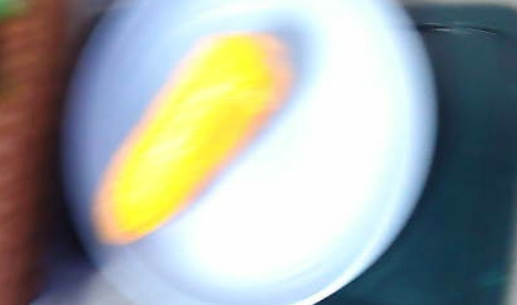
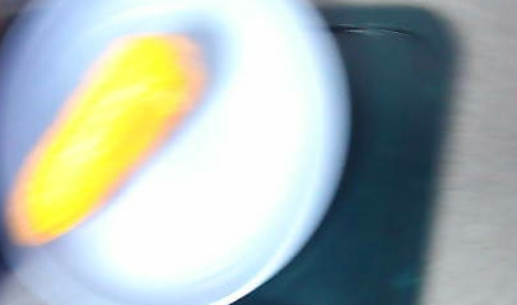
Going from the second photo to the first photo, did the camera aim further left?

yes

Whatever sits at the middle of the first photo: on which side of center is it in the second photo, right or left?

left

